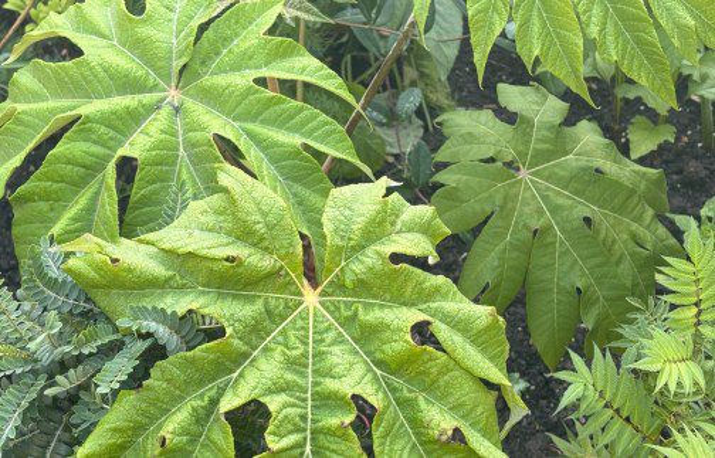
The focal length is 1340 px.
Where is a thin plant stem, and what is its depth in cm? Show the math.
Pixel: (375, 84)
Edge pixels: (324, 170), (413, 14)
Span in the image = sqrt((413 - 324)^2 + (170 - 14)^2) = 180 px
True span ≈ 25.0 cm
Depth = focal length * true span / span in the image = 1340 * 25.0 / 180 = 186.1 cm
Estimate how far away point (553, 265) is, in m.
1.842
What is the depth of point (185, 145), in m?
1.632
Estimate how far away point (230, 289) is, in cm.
148.3
